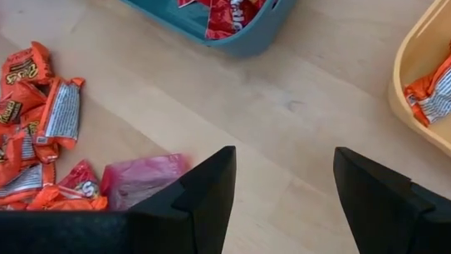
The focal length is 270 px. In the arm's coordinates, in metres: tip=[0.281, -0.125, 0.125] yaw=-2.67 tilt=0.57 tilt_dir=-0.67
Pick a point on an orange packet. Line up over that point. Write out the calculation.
Orange packet: at (26, 65)
Going straight down, the gripper lands at: (313, 152)
Offset right in the image ≈ -0.311 m
Offset up in the image ≈ 0.095 m
Image right, in the arm's axes = (cos(yaw), sin(yaw)) = (cos(-2.67), sin(-2.67)) = (-0.891, -0.454)
Image up, in the arm's axes = (-sin(yaw), cos(yaw)) = (0.454, -0.891)
Move = offset right × image right + offset up × image up = -0.311 × (-0.891, -0.454) + 0.095 × (0.454, -0.891) = (0.320, 0.057) m
New position = tip + move = (0.281, -0.125) + (0.320, 0.057) = (0.601, -0.068) m
Distance to move = √(0.320² + 0.057²) = 0.325 m
Lined up before the move (within 0.02 m)? 0.325 ≥ 0.02, so no
